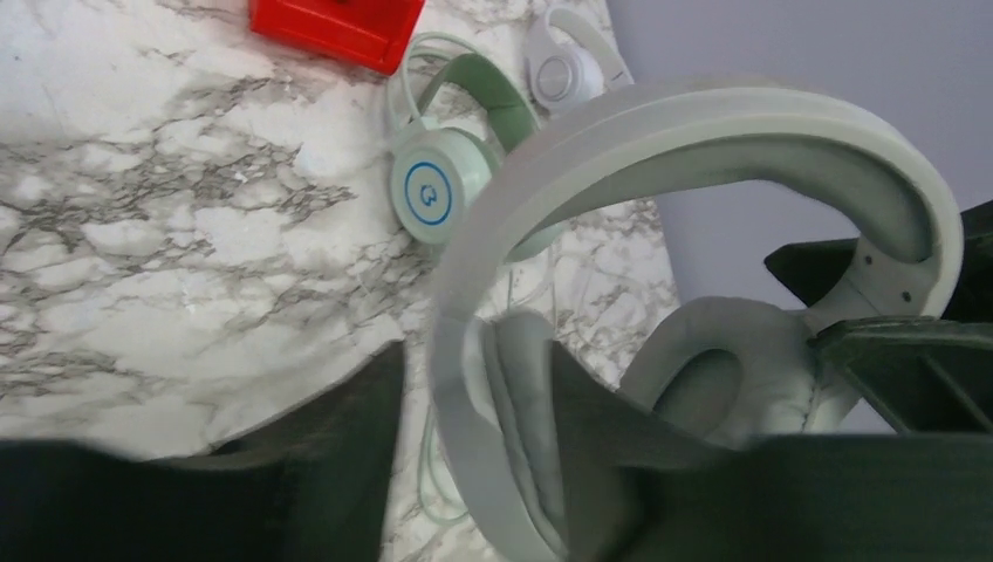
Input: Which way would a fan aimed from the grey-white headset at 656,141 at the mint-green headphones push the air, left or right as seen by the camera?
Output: left
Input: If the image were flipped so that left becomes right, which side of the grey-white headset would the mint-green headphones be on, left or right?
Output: right
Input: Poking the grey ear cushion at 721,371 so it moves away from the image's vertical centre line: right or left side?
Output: left
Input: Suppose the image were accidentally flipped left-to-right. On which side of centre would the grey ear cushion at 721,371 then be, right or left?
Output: left
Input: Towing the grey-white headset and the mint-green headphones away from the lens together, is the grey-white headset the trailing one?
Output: yes
